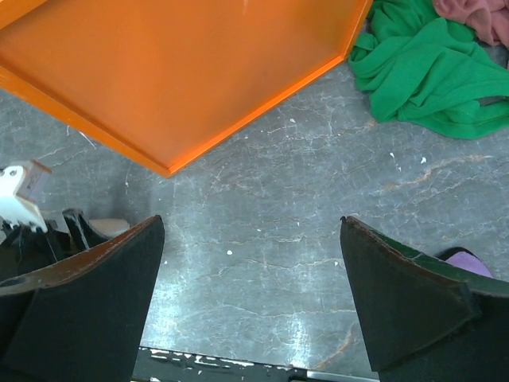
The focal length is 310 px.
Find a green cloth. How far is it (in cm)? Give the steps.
Location: (429, 64)
Opposite edges: (421, 125), (444, 19)
Apparent size = sqrt((444 - 421)^2 + (125 - 19)^2) = 108 px
Real size: about 14.8 cm
Depth = focal length * real size / apparent size = 310 * 14.8 / 108 = 42.5 cm
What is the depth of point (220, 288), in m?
0.46
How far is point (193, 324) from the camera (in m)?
0.45
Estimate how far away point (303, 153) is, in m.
0.48
